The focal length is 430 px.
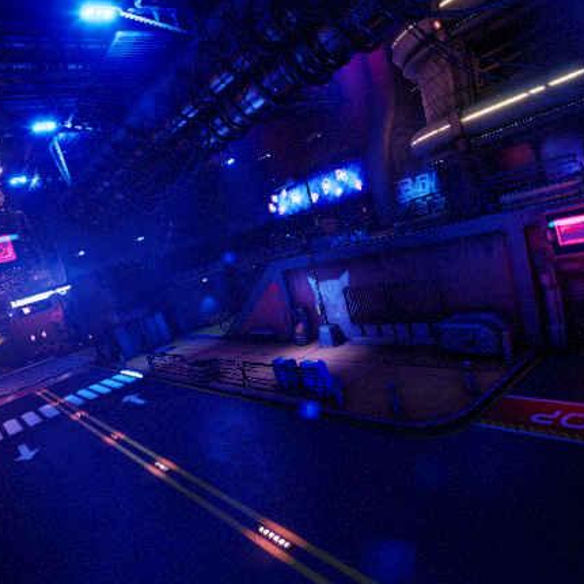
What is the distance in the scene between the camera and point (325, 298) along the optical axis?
22.7m

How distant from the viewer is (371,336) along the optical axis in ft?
66.6

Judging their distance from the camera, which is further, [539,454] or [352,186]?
[352,186]

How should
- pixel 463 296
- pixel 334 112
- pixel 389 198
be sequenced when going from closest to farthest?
1. pixel 463 296
2. pixel 389 198
3. pixel 334 112

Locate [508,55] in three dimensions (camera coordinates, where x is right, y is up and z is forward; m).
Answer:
(8.92, 9.75, 19.56)

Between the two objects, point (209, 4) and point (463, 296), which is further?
point (463, 296)

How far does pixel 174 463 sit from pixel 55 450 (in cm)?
797

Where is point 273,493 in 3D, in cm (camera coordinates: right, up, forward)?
(-50, -525, 1088)

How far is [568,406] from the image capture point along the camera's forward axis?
11.5 metres

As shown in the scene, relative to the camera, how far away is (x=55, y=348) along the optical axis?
5605 centimetres

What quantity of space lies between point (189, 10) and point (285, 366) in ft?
37.8

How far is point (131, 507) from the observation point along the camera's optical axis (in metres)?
11.9

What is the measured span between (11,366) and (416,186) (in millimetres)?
51234

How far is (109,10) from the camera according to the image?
36.7 ft

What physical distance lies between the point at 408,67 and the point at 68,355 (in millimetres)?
43561

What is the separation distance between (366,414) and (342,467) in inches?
101

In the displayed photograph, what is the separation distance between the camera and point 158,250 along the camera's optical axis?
3722 centimetres

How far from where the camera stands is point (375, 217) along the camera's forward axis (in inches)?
1395

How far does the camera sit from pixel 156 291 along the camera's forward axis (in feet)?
122

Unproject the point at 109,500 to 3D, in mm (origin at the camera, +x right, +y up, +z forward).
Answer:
(-5664, -6469, 12635)

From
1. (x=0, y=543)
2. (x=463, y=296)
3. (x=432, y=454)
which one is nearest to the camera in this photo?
(x=432, y=454)

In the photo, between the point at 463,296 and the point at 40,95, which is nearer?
the point at 463,296

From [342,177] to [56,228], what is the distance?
22.0m
